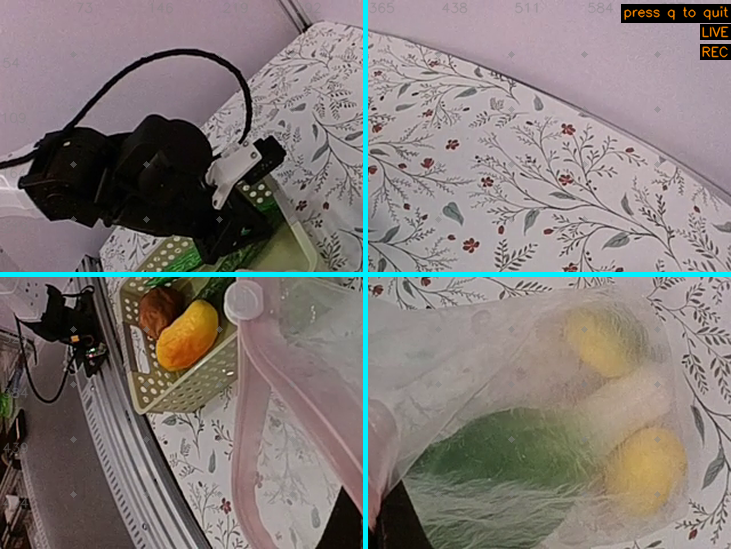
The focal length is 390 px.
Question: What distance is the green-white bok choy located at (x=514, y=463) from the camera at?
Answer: approx. 27.3 cm

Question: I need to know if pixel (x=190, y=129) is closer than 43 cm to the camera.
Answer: yes

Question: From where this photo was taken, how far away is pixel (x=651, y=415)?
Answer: approx. 24.7 cm

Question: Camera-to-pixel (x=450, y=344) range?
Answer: approx. 35.2 cm

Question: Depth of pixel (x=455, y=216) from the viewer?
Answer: approx. 41.9 cm

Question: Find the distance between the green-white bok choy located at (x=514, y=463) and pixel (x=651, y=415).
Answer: approx. 12.4 cm

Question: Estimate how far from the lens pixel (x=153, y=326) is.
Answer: approx. 46.6 cm

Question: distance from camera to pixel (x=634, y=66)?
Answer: approx. 30.2 cm

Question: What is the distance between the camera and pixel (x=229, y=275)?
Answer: approx. 48.4 cm

